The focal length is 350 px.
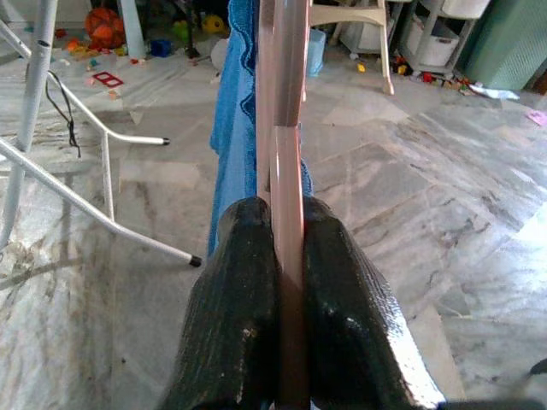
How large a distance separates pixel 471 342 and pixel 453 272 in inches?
8.59

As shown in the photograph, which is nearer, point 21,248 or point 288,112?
point 288,112

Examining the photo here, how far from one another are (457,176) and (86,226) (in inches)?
53.21

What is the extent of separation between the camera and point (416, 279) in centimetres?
101.0

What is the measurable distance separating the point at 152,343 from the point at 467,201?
45.82 inches

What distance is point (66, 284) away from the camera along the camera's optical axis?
2.843ft

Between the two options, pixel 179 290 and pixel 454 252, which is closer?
pixel 179 290

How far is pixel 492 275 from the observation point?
1.058m

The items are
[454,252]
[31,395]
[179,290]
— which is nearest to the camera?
[31,395]

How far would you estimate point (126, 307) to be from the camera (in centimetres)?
84.6

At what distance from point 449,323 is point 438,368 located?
0.462 feet

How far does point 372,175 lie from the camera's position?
51.87 inches

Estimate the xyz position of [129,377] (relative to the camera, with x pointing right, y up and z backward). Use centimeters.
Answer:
(-31.1, -38.1, -74.3)

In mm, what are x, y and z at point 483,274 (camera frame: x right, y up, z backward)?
(643, -227, -1056)

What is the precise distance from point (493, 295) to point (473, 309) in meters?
0.095

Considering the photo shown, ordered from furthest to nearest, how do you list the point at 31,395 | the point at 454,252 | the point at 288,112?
1. the point at 454,252
2. the point at 31,395
3. the point at 288,112

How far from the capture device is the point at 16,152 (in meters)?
0.643

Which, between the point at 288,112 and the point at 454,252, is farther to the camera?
the point at 454,252

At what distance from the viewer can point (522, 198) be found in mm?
1343

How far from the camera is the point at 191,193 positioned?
3.702ft

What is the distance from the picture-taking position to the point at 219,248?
7.0cm

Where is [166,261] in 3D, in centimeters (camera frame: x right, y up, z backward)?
(-29.3, -16.6, -94.3)

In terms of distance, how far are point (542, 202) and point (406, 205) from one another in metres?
0.582
